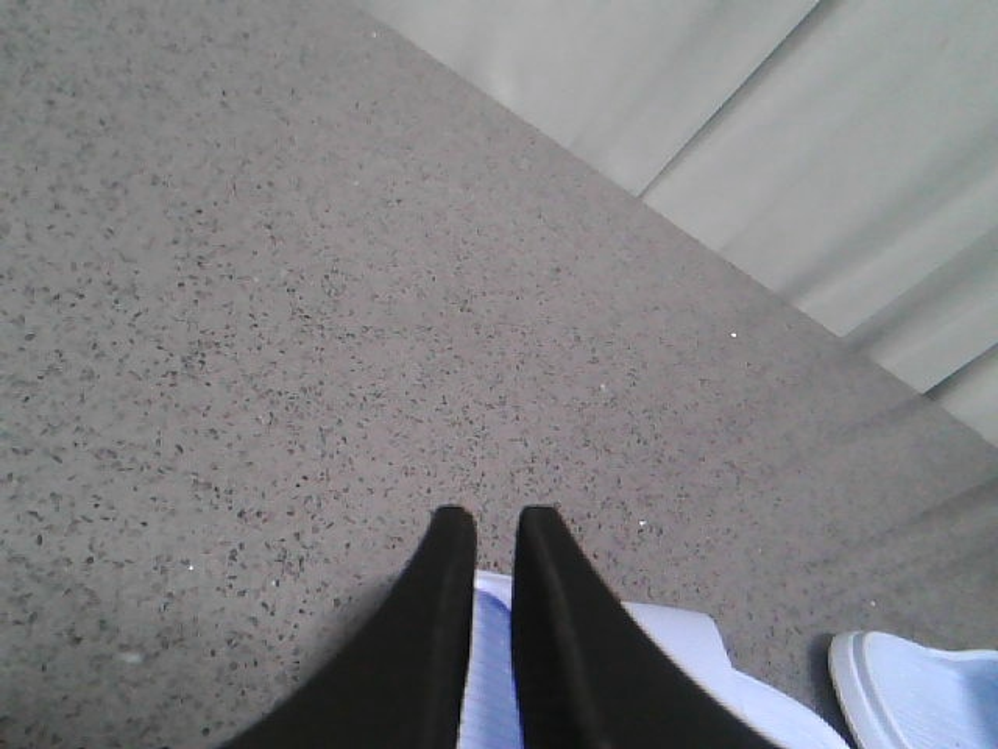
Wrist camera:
**Question:** fingertips—the slipper @ (909, 695) distance? Round it.
**Answer:** Approx. 36 centimeters

